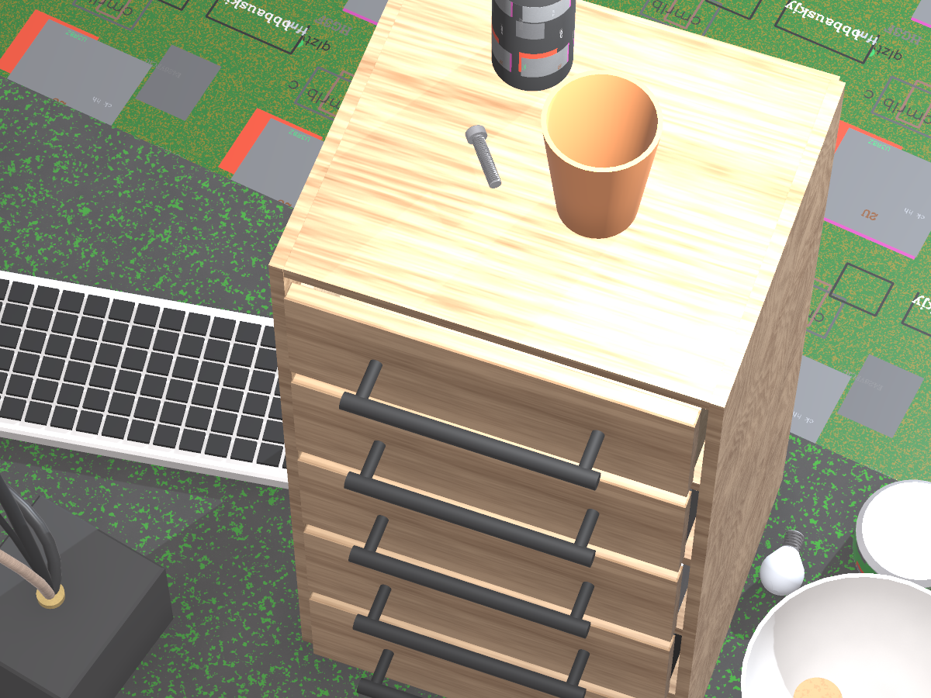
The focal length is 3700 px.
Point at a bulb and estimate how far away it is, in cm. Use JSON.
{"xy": [783, 566], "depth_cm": 258.6}
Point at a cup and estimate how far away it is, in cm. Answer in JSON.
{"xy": [600, 149], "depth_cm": 216.2}
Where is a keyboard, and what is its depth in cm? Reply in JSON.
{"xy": [140, 379], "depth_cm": 268.0}
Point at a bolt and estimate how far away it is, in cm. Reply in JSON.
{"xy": [483, 154], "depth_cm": 217.6}
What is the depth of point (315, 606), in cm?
250.7
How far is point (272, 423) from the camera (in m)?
2.66
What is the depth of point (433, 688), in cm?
255.3
